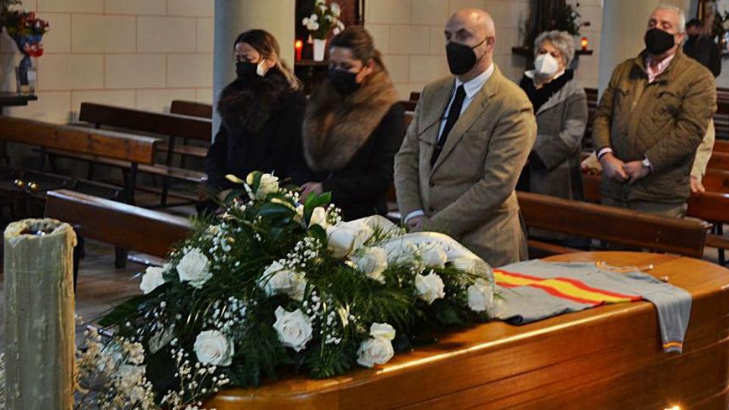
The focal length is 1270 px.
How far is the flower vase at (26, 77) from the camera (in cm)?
953.1
